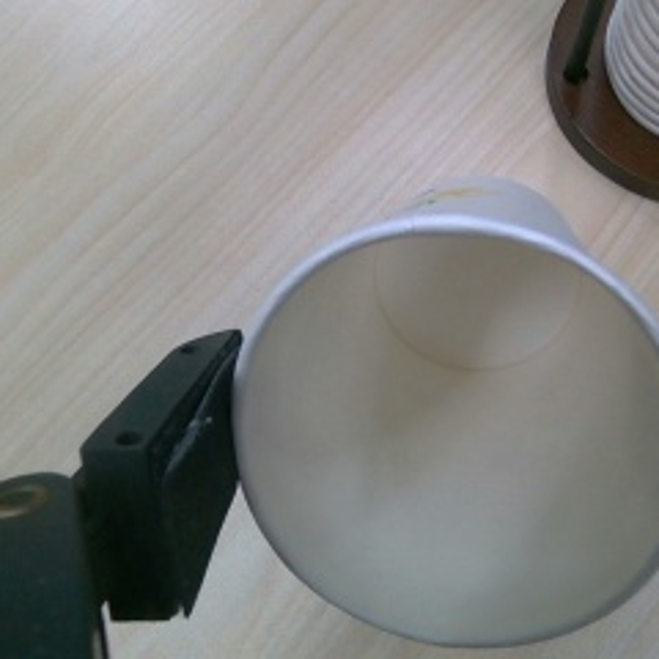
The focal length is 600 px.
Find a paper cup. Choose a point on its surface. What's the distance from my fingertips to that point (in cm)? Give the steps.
Where the fingertips would meet: pixel (435, 369), depth ≈ 11.4 cm
Paper cup: pixel (468, 446), depth ≈ 12.1 cm
Ahead = object depth − fingertip depth = 12.1 − 11.4 = 0.7 cm
Right of the fingertips ≈ 0.7 cm
Down from the fingertips ≈ 1.6 cm
Straight-line distance = √(ahead² + right² + down²) = √(0.7² + 0.7² + 1.6²) = 1.9 cm
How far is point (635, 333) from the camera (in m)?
0.092
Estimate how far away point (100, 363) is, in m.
0.204
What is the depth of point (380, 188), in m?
0.214
